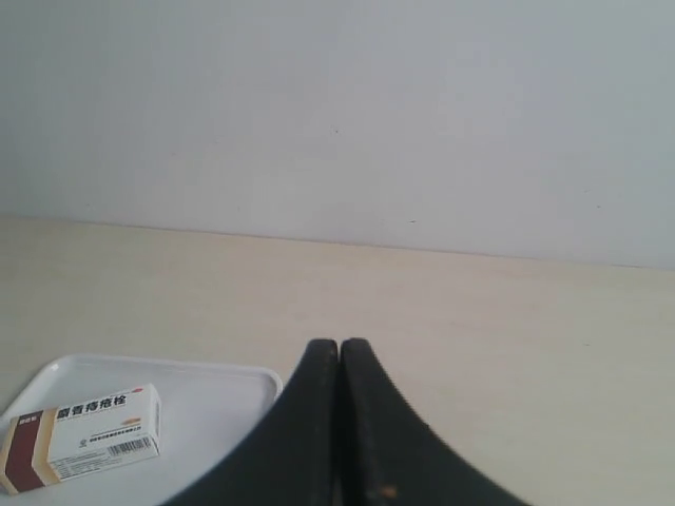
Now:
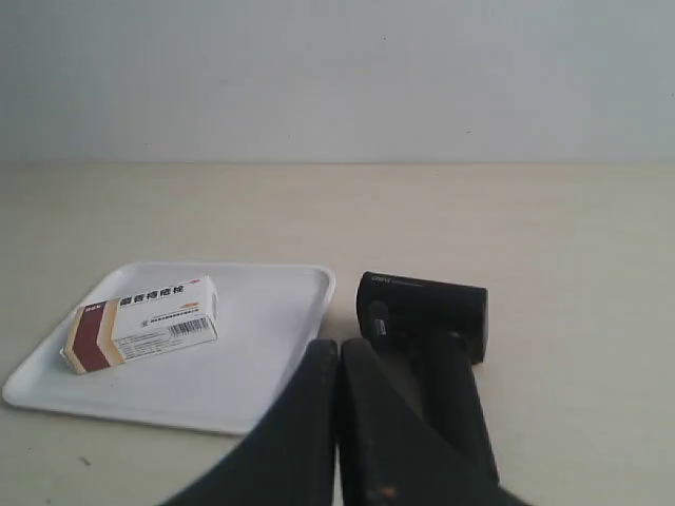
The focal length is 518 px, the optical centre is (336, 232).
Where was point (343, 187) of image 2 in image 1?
[289, 271]
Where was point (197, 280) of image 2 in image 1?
[140, 389]
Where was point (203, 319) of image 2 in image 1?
[145, 439]
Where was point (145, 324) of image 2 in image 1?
[83, 443]
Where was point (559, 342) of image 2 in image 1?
[491, 467]
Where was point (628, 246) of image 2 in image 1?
[552, 358]
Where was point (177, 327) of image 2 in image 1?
[118, 447]
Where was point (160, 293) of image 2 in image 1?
[101, 404]
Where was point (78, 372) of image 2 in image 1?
[10, 493]
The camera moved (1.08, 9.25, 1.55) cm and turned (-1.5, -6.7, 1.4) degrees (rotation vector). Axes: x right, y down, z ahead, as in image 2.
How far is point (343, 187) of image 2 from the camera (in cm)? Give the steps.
Match in image 1: (289, 271)
Lens distortion: small
Corrected for the turn = (289, 271) rotated by (1.5, 6.7, -1.4) degrees = (351, 258)
Disparity in y = 258 - 187 = 71 px
Pixels from centre = 258 - 232 = 26 px
Depth = (focal length * move down - pixels from centre * move ahead) / disparity = (518 * 9.25 - 26 * 1.55) / 71 = (4791.5 - 40.3) / 71 = 4751.2 / 71 = 66.9 cm
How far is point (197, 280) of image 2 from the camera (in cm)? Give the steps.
Match in image 1: (140, 389)
Lens distortion: small
Corrected for the turn = (140, 389) rotated by (1.5, 6.7, -1.4) degrees = (211, 373)
Disparity in y = 373 - 280 = 93 px
Pixels from centre = 373 - 232 = 141 px
Depth = (focal length * move down - pixels from centre * move ahead) / disparity = (518 * 9.25 - 141 * 1.55) / 93 = (4791.5 - 218.55) / 93 = 4572.95 / 93 = 49.2 cm
